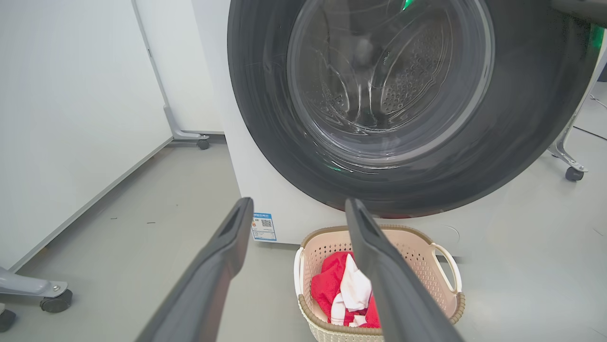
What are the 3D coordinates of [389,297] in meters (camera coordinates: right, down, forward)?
(0.023, 0.034, 0.062)

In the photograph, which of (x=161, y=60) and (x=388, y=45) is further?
(x=161, y=60)

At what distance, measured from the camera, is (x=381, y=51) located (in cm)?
38.5

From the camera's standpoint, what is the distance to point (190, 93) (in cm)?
104.2

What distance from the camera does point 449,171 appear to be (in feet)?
1.29

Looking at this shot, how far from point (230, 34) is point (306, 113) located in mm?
184

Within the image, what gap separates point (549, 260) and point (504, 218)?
6.07 inches

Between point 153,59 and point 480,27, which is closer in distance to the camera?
point 480,27

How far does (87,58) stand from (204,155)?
0.55 m

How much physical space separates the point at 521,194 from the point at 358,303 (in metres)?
0.76

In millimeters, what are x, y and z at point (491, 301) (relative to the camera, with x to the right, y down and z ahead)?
(413, 289, 494)

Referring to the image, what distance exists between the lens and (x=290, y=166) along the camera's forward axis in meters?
0.47

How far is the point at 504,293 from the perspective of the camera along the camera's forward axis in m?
0.51

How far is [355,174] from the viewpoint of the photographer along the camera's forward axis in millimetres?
448

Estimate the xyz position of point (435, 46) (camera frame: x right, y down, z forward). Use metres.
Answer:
(0.205, -0.189, 0.350)

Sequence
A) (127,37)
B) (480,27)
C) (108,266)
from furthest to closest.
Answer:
(127,37) → (108,266) → (480,27)

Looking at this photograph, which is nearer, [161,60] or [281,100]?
[281,100]

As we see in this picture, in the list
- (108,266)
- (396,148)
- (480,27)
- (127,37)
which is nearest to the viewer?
(480,27)

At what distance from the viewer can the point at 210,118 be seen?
1099 millimetres

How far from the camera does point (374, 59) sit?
39.7 centimetres

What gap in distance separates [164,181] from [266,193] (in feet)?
2.11

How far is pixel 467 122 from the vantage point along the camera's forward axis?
14.17 inches

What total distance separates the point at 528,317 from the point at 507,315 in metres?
0.04
